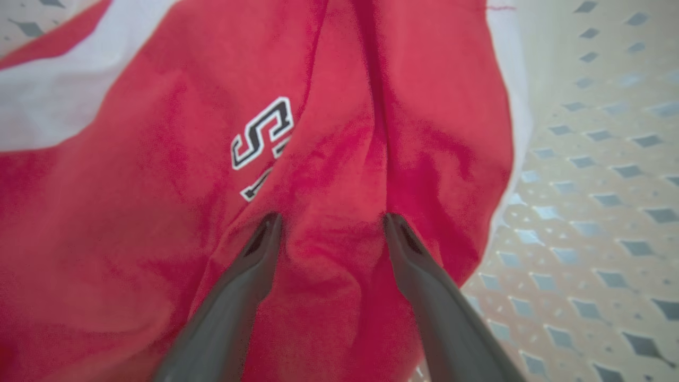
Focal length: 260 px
farther item, the spot at pixel (630, 233) vs the spot at pixel (506, 302): the spot at pixel (506, 302)
farther item, the spot at pixel (568, 281) vs the spot at pixel (558, 107): the spot at pixel (558, 107)
depth at the spot at pixel (593, 77): 3.5 inches
distance camera to the spot at pixel (573, 122): 3.7 inches
distance from the spot at pixel (573, 284) to the spot at pixel (630, 233): 0.8 inches
